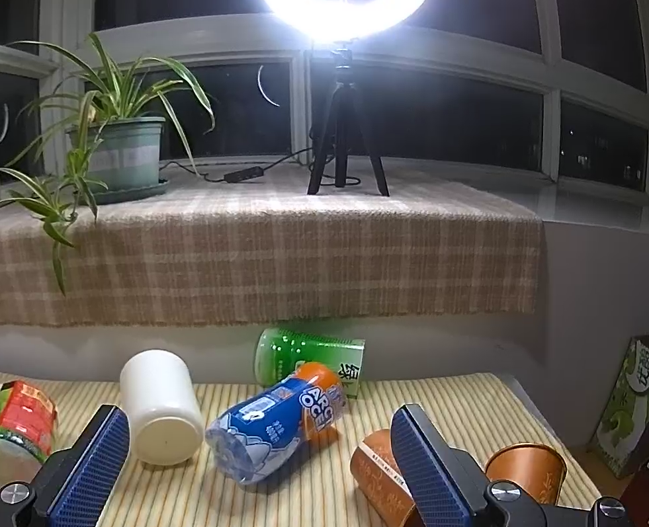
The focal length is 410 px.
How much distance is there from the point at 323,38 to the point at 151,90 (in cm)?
23.7

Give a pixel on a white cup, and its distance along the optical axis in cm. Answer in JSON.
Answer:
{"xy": [164, 407], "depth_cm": 29.2}

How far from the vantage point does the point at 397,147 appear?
1.212m

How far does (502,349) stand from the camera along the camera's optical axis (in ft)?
1.736

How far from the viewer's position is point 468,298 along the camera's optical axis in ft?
1.599

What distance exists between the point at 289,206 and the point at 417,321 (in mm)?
209

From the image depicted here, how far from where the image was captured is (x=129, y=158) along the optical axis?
0.499 meters

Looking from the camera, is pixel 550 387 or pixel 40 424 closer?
pixel 40 424

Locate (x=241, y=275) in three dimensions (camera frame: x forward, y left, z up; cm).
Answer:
(43.7, 9.0, -1.3)

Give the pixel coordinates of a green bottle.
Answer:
(309, 352)

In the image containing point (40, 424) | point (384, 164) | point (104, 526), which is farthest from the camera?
point (384, 164)

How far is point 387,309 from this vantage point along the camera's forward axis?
47.9 cm

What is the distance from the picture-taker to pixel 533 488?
22.7 cm

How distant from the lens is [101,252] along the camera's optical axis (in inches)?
16.00

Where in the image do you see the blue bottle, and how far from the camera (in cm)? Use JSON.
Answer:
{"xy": [279, 434], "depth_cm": 29.7}

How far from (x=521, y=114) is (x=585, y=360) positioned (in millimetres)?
969

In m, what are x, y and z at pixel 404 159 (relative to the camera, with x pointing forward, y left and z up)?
(1.224, -0.253, 0.322)

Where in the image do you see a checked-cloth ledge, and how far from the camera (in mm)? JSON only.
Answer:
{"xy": [214, 250], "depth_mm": 423}

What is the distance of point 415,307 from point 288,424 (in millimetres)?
235

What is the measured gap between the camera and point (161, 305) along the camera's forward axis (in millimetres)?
434

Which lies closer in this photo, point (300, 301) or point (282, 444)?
point (282, 444)

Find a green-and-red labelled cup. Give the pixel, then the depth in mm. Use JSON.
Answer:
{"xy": [13, 437], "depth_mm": 212}
